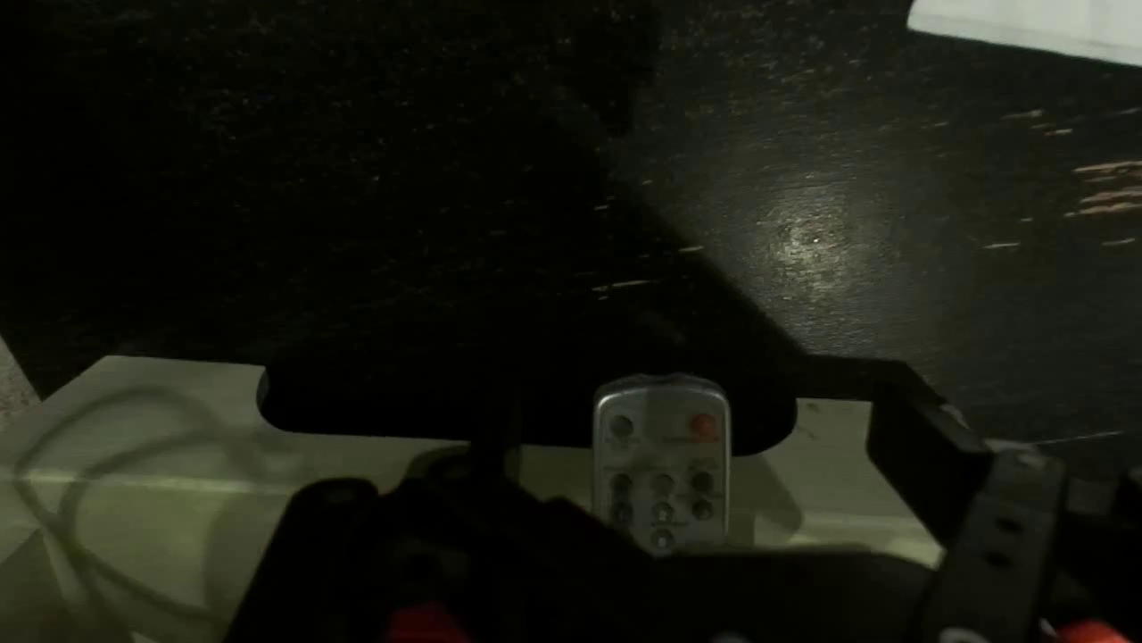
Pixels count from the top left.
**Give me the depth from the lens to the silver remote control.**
21.9 centimeters.

